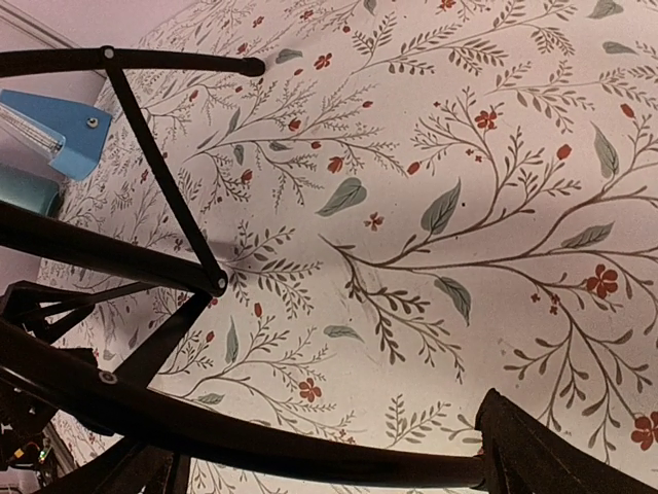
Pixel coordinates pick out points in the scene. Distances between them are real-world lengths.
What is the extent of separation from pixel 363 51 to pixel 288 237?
14.8 centimetres

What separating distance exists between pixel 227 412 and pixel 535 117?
26.2 centimetres

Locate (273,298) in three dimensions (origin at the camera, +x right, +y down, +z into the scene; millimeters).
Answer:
(-35, 34, 216)

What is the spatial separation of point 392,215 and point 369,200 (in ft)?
0.058

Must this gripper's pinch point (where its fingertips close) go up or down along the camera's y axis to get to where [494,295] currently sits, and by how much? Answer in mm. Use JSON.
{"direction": "up", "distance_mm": 28}

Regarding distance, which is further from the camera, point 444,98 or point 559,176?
point 444,98

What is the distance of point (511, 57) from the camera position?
17.5 cm

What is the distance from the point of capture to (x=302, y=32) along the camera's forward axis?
27.7cm

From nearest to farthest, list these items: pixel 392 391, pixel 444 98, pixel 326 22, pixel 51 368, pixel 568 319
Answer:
pixel 51 368
pixel 568 319
pixel 392 391
pixel 444 98
pixel 326 22

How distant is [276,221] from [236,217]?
39 mm

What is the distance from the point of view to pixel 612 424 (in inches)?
4.22

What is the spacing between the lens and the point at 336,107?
0.758 ft

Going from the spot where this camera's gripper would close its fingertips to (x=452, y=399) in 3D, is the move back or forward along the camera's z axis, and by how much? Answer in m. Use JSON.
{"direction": "forward", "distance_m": 0.056}

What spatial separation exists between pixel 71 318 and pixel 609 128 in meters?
0.420

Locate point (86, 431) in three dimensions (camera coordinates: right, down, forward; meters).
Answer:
(-0.291, 0.223, 0.307)

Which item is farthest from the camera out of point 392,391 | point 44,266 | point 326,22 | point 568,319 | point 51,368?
point 44,266

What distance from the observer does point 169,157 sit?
330 mm

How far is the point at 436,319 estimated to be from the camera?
0.164m

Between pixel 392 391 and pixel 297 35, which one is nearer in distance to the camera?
pixel 392 391

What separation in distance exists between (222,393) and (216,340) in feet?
0.125

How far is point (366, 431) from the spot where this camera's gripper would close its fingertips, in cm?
8.6

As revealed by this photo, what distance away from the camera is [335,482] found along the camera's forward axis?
0.083 m

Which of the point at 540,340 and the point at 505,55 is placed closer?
the point at 540,340

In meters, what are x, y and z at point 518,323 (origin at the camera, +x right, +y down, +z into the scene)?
(0.087, 0.036, 0.143)

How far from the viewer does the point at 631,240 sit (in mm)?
123

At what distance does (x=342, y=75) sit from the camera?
238 millimetres

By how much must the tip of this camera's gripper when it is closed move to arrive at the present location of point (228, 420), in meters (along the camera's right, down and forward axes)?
(-0.026, -0.010, -0.019)
